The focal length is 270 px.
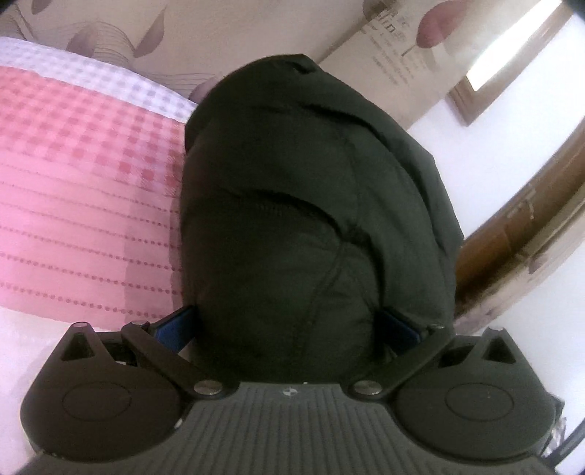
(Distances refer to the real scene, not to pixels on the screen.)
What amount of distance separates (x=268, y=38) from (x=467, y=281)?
1.382 metres

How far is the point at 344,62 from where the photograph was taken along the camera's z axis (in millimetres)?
351

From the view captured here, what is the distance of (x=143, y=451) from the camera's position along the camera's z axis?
0.114ft

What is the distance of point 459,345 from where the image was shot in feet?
0.255

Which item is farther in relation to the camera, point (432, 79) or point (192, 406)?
point (432, 79)

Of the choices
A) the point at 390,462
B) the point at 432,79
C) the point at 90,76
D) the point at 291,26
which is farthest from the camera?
the point at 432,79

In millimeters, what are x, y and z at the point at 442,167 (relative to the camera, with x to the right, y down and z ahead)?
(387, -202, 608)

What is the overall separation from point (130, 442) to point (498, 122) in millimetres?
852

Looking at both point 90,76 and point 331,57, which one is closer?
point 90,76

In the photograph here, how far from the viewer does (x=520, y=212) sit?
87.8 cm

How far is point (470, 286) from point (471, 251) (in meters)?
0.302

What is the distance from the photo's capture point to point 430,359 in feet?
0.233

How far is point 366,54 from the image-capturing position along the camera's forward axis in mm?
338

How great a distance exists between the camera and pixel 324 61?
0.349m

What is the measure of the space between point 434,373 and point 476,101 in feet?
2.198

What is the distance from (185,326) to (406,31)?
0.477m

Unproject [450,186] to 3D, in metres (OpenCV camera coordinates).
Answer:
(0.447, -0.168, 0.669)

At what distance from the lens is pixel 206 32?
281mm

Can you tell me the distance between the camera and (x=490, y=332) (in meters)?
0.078

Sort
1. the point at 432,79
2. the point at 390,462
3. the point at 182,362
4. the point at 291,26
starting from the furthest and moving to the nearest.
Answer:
the point at 432,79
the point at 291,26
the point at 182,362
the point at 390,462

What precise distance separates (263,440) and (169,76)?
0.446 meters

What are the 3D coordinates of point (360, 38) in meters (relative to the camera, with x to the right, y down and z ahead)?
(0.102, -0.316, 0.317)

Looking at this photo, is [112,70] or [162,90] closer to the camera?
[112,70]
